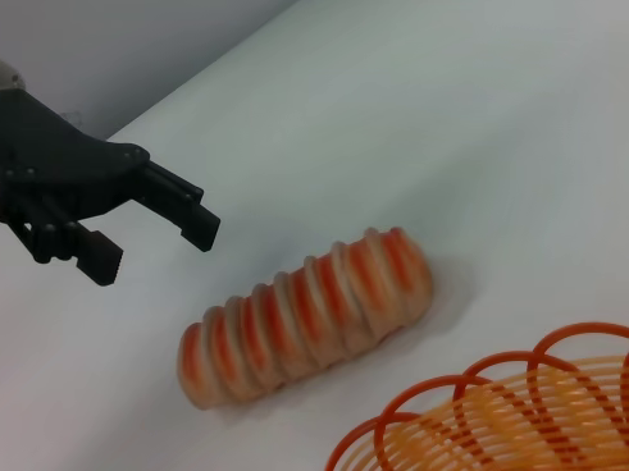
Tell me how long the loaf is, end to end. -> Around 145mm
narrower than 36mm, the loaf? Answer yes or no. -> No
What's the camera depth reading for the loaf? -> Around 401mm
